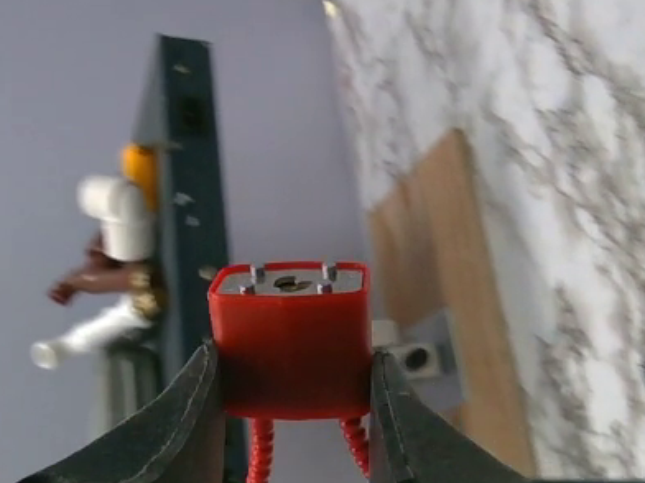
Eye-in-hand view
Work out which of point 333,381 and point 609,82 is closer to the camera.
Answer: point 333,381
Tell me how far into the scene point 560,329 sits, measured from the camera.
Answer: about 530 mm
What's the range from the camera to point 375,413?
Answer: about 122 mm
What's the as-the-crow-flies distance from point 560,329 to point 606,91?
Answer: about 192 mm
In the actual world, point 635,119 is how far from point 333,381?
Answer: about 416 mm
Estimate depth: point 606,91.
Answer: about 490 mm
